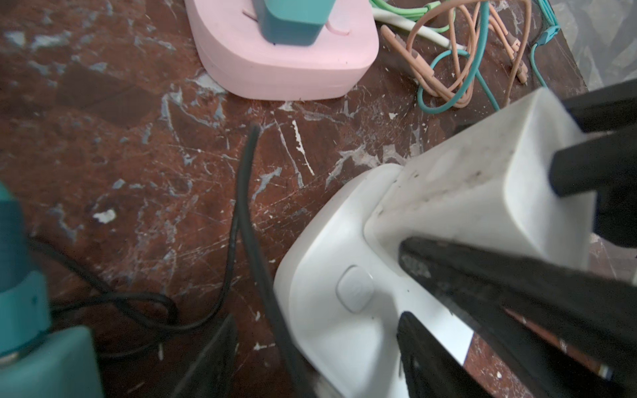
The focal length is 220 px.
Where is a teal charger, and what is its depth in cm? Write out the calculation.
Position in the image: (293, 21)
Edge pixels: (258, 23), (325, 23)
Size in the image = 325 - 258 = 67 px
Real size ≈ 2.8 cm
Depth = focal length × real size / size in the image = 220 × 2.8 / 67 = 9.2 cm
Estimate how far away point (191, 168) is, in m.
0.10
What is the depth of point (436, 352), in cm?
7.0
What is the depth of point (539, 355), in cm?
6.3
